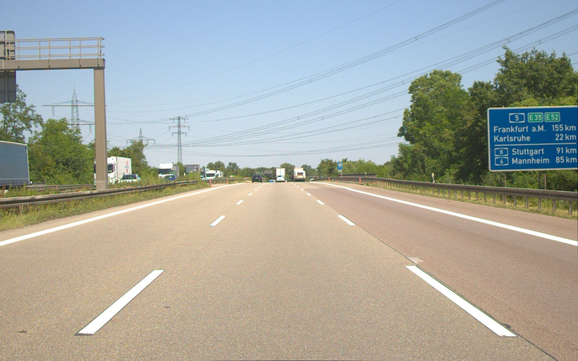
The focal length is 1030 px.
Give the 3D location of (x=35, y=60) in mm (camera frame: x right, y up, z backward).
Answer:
(-12244, 5617, -50197)

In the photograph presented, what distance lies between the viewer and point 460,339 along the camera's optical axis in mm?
9079

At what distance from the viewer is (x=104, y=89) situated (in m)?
50.2

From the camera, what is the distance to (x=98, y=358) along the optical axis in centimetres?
823

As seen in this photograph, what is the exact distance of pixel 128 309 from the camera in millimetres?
11085

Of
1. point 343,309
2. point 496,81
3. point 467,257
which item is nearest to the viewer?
point 343,309

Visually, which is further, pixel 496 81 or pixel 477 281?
pixel 496 81

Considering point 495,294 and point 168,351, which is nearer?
point 168,351

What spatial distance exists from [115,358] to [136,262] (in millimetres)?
8344

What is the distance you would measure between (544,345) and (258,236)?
14343 millimetres

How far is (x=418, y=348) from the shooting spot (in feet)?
28.4

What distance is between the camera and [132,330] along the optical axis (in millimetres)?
9694

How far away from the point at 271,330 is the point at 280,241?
1135 centimetres

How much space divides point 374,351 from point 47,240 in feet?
45.8

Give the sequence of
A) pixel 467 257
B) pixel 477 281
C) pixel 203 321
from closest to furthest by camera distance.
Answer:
pixel 203 321
pixel 477 281
pixel 467 257

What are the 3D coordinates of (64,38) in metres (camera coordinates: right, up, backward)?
(-10.86, 6.72, -50.28)

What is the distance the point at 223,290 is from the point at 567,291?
4.22 metres

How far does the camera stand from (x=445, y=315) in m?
10.6

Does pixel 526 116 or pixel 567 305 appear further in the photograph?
pixel 526 116

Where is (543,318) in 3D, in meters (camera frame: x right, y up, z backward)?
(2.59, -1.42, -10.41)

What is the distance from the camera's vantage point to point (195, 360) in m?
8.18

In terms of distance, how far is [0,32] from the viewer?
50979 millimetres

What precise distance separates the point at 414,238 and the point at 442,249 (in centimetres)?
304
